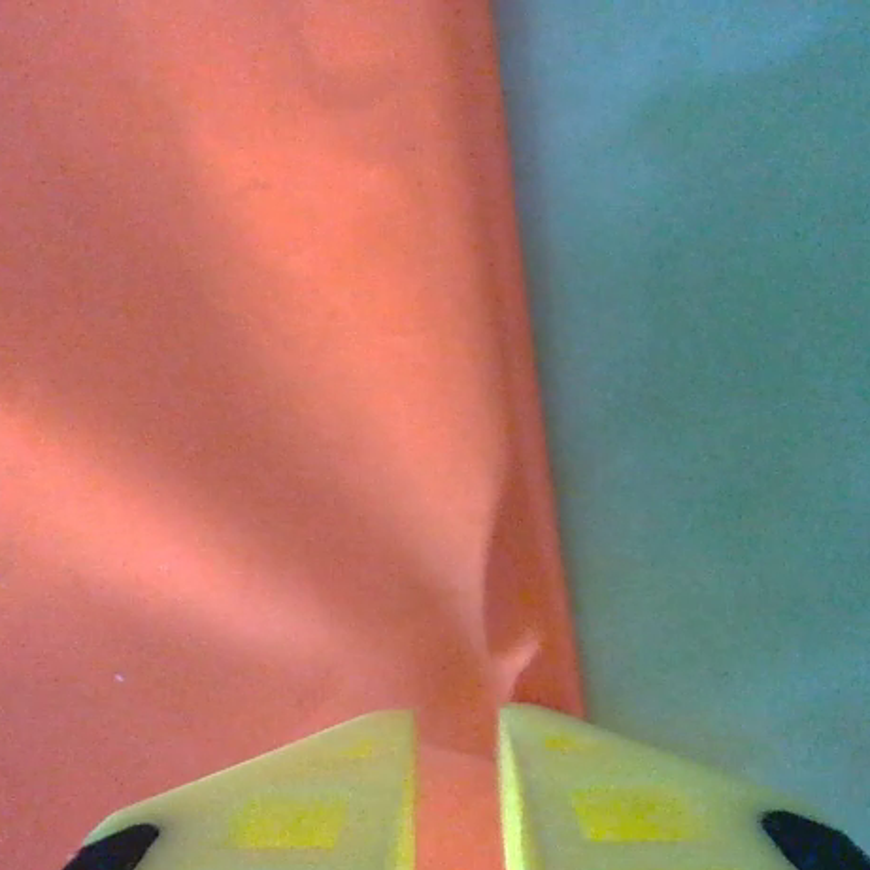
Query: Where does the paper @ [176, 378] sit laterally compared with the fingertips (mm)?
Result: 40 left
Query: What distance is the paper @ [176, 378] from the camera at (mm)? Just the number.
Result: 105
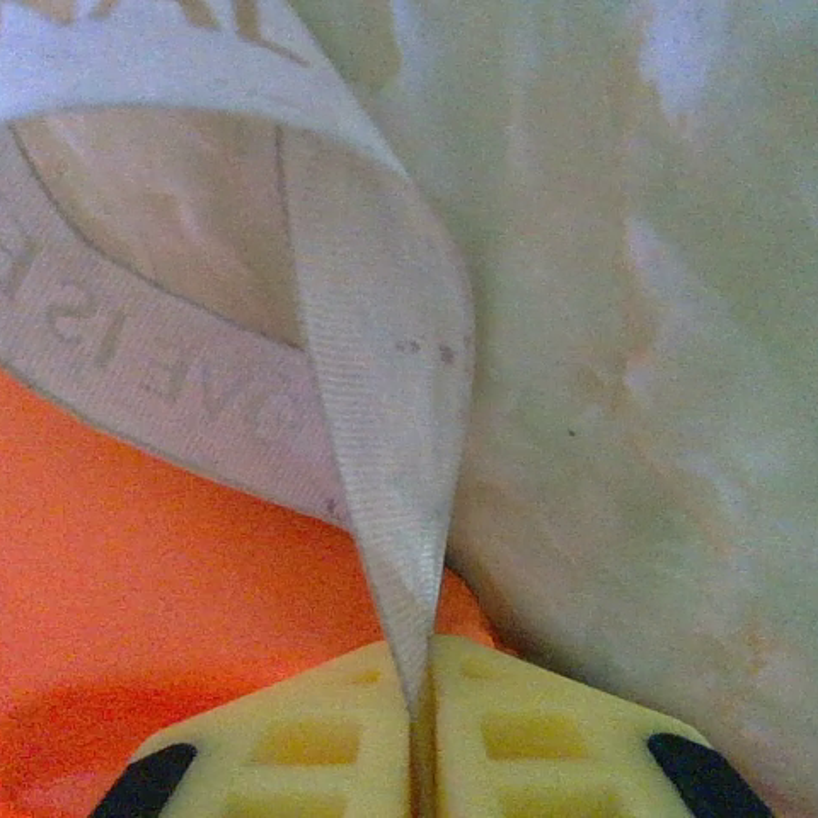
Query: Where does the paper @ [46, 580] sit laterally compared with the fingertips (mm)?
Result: 61 left
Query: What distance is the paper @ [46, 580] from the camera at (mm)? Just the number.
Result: 108
